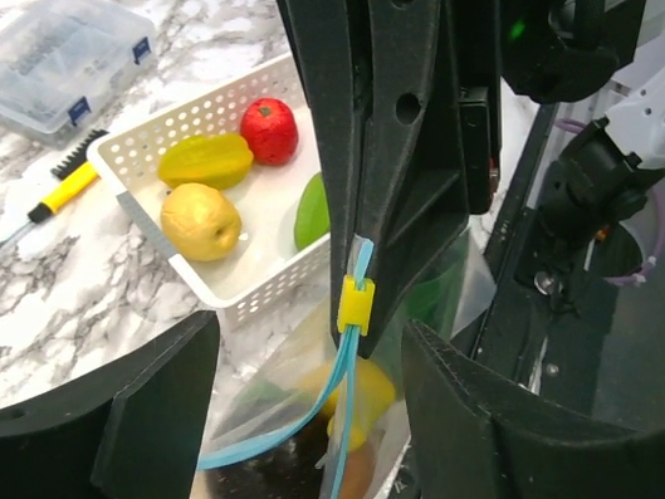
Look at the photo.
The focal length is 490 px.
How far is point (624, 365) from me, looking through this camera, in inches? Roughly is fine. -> 20 inches
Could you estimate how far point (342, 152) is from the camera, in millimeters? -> 167 millimeters
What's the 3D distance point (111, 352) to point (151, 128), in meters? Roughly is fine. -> 0.21 meters
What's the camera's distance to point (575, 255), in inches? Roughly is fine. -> 22 inches
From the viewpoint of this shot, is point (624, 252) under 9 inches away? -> no
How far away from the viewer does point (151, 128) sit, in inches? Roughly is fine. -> 19 inches
